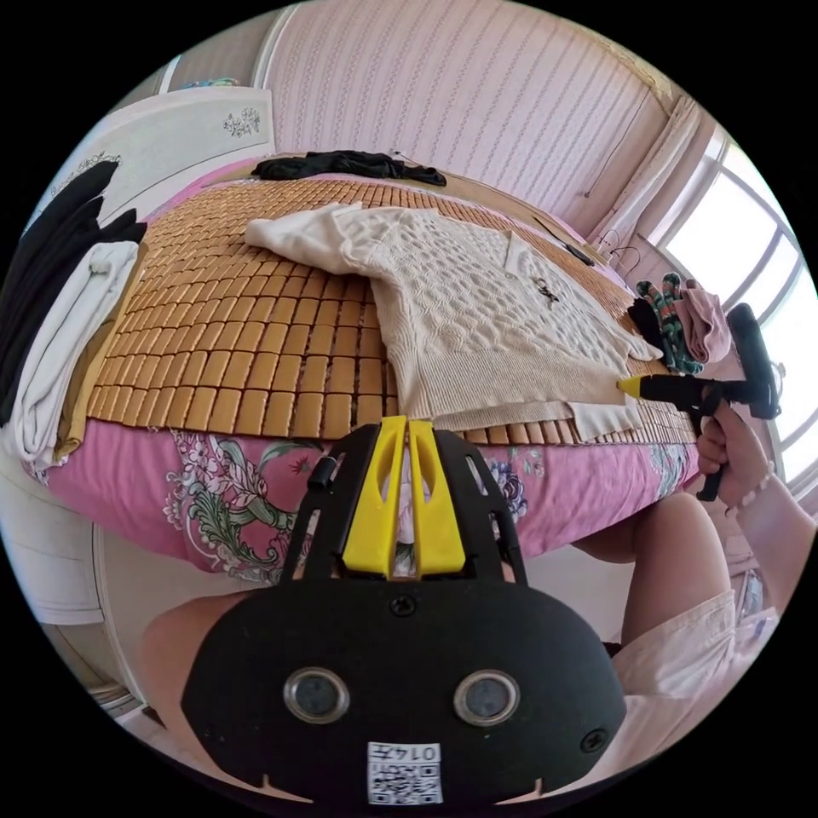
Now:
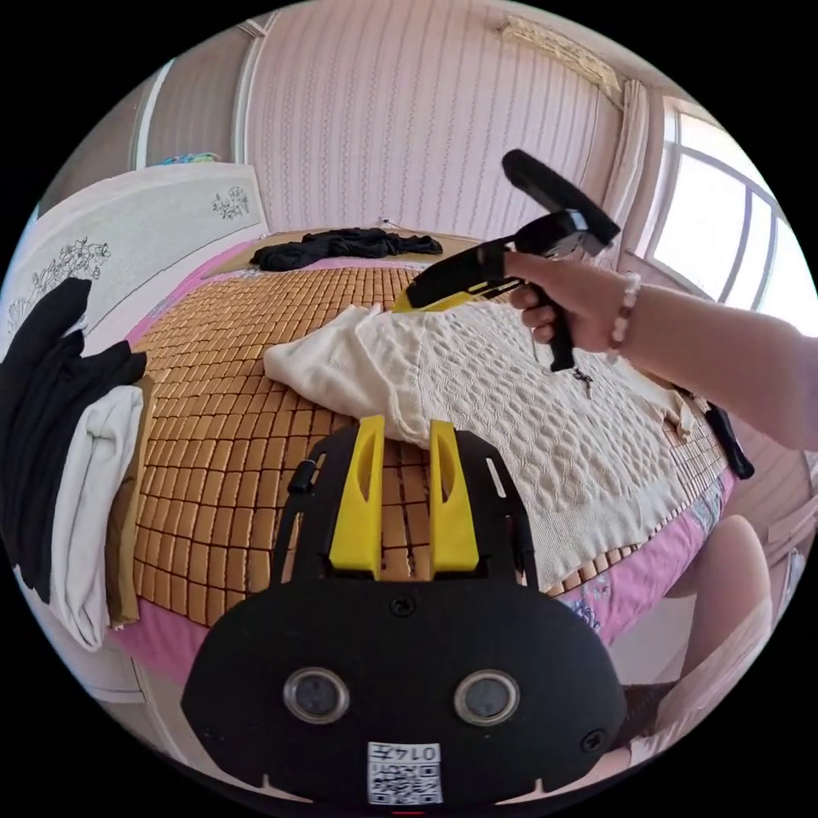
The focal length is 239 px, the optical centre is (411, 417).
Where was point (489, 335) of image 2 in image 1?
[461, 241]
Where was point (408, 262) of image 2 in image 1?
[407, 185]
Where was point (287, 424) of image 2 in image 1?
[254, 271]
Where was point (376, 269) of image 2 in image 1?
[372, 185]
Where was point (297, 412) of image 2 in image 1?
[265, 263]
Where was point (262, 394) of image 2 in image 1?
[240, 254]
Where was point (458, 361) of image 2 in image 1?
[421, 247]
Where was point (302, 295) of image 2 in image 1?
[296, 195]
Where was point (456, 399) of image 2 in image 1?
[407, 265]
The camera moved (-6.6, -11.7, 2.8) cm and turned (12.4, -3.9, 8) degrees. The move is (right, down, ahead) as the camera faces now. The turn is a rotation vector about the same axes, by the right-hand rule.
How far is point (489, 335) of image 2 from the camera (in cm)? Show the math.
In image 1: (461, 241)
Lens distortion: too large to triangulate
Depth ≈ 44.3 cm
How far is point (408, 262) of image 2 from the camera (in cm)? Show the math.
In image 1: (407, 185)
Lens distortion: too large to triangulate
Depth ≈ 74.9 cm
